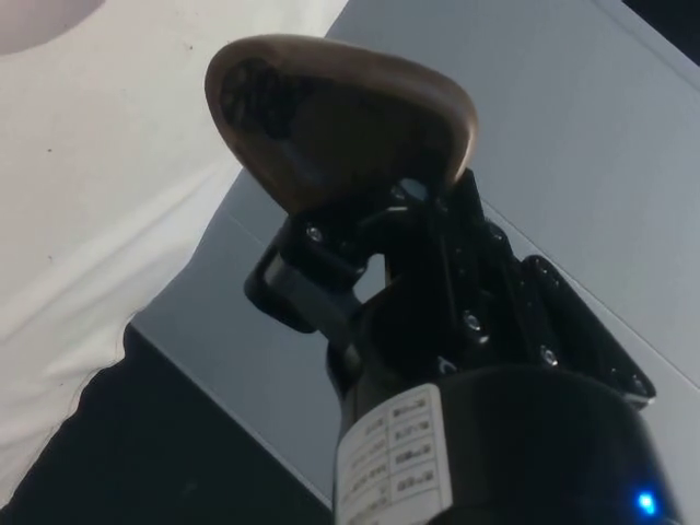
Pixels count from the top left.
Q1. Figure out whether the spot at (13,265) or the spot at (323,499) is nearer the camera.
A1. the spot at (13,265)

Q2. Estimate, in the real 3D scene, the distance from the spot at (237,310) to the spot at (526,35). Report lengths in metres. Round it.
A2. 0.9 m

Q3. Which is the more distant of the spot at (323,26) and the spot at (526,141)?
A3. the spot at (526,141)

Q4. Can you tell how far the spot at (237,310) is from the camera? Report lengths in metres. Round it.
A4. 1.6 m

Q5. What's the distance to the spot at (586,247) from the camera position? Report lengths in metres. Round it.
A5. 1.3 m

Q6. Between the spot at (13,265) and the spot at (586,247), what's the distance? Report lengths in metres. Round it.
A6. 1.1 m

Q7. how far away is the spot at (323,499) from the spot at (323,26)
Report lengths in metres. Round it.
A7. 1.3 m

